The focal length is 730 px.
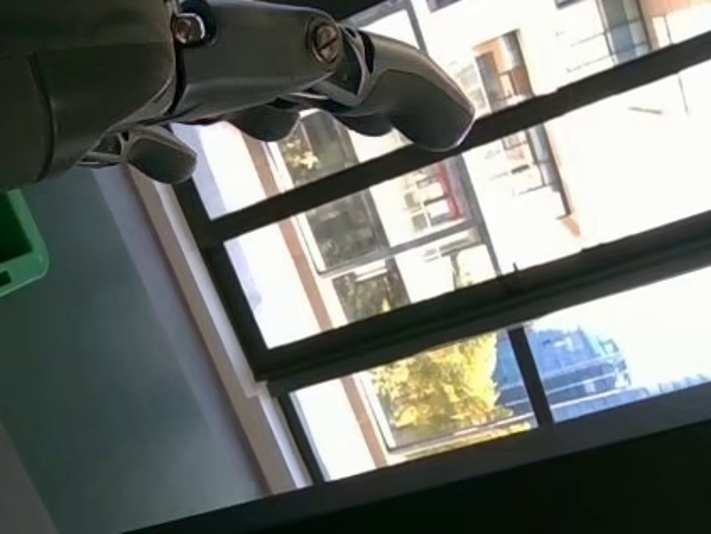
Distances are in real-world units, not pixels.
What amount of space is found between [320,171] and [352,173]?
0.434 ft

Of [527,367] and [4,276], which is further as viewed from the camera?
[527,367]

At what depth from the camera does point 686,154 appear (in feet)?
9.348

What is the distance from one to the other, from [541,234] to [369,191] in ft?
2.288

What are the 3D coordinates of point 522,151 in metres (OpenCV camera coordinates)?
(0.630, -0.440, 2.928)

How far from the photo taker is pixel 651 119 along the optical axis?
2841mm

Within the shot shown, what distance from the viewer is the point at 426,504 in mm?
366

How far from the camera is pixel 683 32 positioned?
2.777 meters

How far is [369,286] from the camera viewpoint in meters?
3.105

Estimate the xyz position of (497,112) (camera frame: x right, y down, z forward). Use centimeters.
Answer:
(52.8, -58.4, 290.1)

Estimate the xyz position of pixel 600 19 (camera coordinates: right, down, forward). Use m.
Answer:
(0.874, -0.892, 2.814)

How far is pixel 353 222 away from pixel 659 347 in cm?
137.5

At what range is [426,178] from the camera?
2.998 meters

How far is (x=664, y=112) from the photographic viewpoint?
111.40 inches

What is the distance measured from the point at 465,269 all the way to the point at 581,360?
0.660 m

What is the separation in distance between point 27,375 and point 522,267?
105.22 inches

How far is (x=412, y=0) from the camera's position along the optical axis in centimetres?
287.1

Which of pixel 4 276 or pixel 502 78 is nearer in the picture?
pixel 4 276

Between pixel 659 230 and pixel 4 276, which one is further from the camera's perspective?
pixel 659 230

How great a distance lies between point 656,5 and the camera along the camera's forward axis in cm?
277.6

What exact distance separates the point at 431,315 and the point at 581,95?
1010 millimetres
